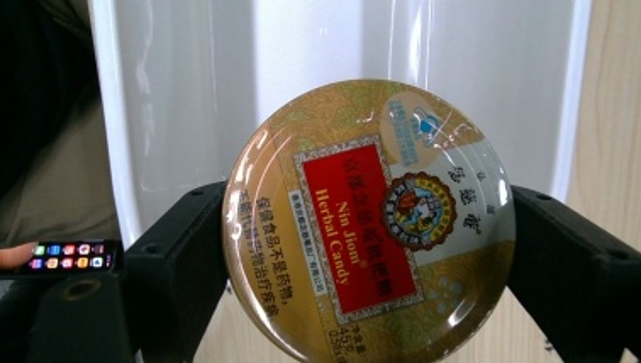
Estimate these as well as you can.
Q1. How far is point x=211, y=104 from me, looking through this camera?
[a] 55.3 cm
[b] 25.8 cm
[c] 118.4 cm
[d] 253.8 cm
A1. b

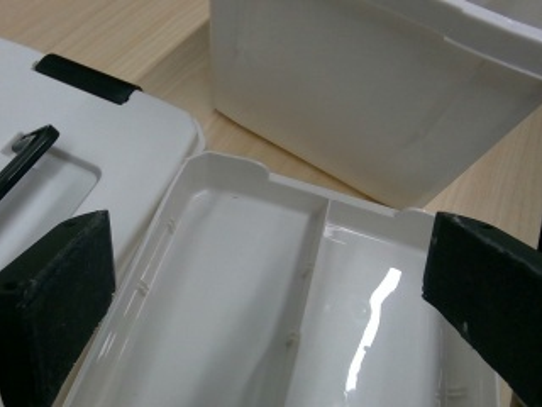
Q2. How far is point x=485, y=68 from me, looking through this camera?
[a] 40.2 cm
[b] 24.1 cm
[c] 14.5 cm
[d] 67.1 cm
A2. c

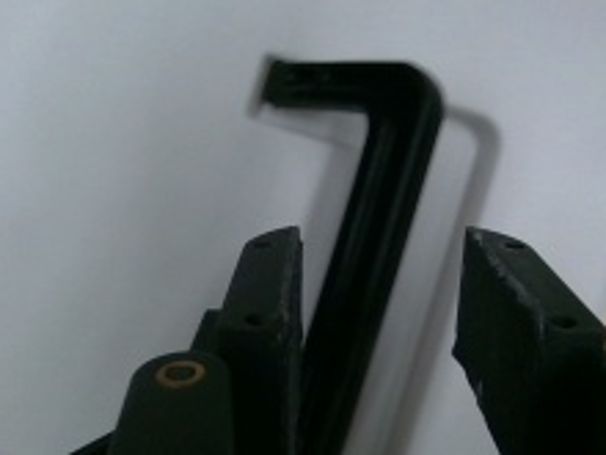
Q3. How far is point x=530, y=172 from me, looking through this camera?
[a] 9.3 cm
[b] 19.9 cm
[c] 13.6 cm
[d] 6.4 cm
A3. c

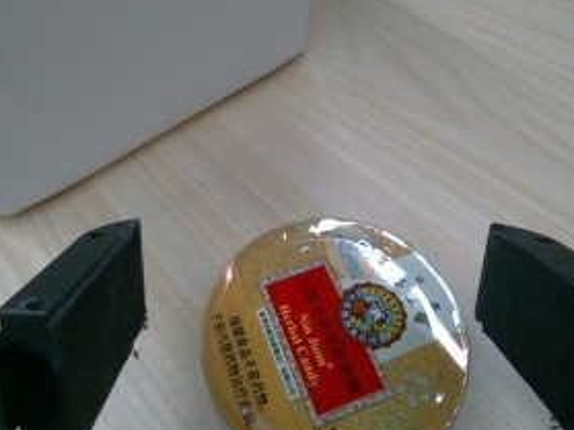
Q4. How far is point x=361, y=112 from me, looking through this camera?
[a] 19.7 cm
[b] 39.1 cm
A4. a

